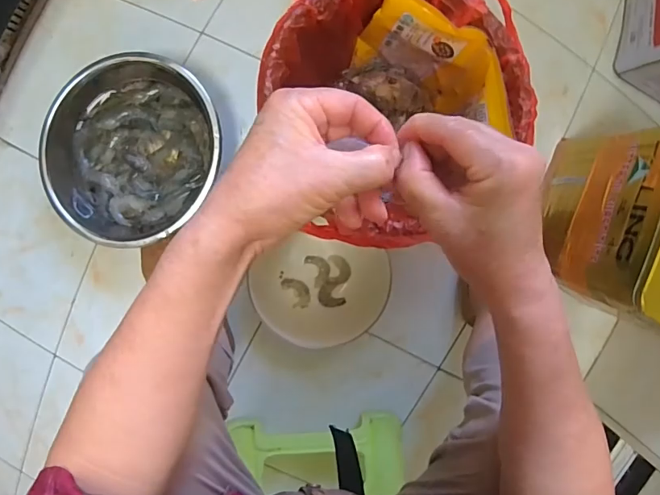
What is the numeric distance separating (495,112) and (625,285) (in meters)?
0.24

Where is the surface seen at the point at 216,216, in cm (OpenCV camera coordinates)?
(-6.0, -1.7, 25.9)

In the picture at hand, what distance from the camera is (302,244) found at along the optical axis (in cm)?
77.9

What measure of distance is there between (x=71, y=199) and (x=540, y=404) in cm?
69.1

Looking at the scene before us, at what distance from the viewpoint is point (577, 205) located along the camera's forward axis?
645mm

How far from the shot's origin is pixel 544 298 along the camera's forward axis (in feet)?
0.88

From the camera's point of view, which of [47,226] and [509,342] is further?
[47,226]

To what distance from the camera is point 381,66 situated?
645mm

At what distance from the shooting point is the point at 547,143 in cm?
78.2

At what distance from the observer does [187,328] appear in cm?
26.9

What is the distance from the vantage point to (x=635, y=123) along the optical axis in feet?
2.60

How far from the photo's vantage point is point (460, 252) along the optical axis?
27.2 cm

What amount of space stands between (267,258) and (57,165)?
371 millimetres

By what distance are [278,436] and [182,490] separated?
0.44 m

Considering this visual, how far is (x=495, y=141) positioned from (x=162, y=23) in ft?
2.14

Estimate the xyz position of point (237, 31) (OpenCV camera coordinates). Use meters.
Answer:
(-0.141, -0.340, 0.715)

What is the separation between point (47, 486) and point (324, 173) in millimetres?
254

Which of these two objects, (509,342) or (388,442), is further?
(388,442)

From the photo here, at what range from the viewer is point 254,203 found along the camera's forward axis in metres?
0.26

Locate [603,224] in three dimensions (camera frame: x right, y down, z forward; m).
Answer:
(0.343, -0.034, 0.556)
